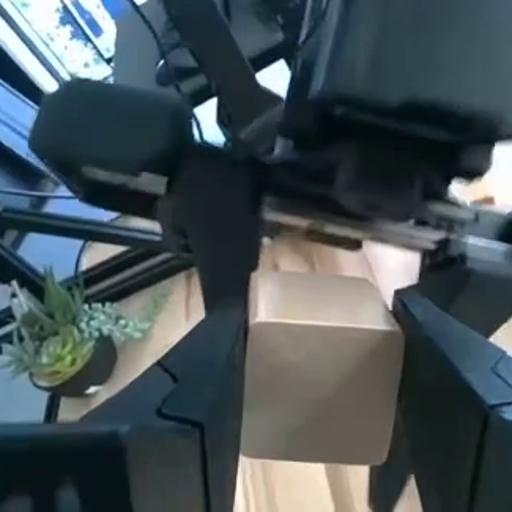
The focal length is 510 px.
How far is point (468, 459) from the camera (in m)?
0.063
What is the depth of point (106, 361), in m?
0.608
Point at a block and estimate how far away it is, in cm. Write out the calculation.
Position in the image: (323, 356)
Edge pixels: (317, 462), (329, 275)
Apparent span = sqrt((329 - 317)^2 + (462 - 275)^2) = 187 px
Actual span: about 3.8 cm
Depth = focal length * actual span / apparent span = 510 * 3.8 / 187 = 10.4 cm
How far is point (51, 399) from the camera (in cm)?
64.9
